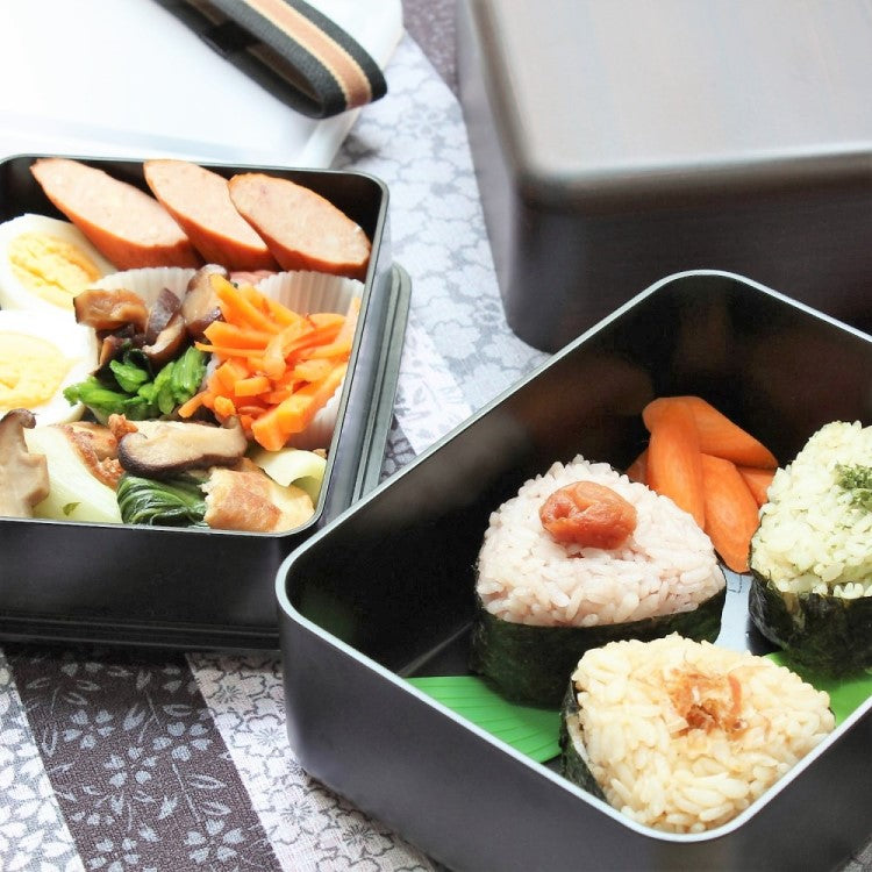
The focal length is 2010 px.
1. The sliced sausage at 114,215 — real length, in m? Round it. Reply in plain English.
Tip to tip, the sliced sausage at 114,215 measures about 0.05m.
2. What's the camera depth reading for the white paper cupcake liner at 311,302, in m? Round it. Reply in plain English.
In this image, the depth of the white paper cupcake liner at 311,302 is roughly 0.55m.
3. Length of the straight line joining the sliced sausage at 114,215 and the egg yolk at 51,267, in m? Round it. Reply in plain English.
The actual distance between the sliced sausage at 114,215 and the egg yolk at 51,267 is close to 0.02m.
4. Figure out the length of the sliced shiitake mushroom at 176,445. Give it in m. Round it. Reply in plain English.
The longest side of the sliced shiitake mushroom at 176,445 is approximately 0.03m.
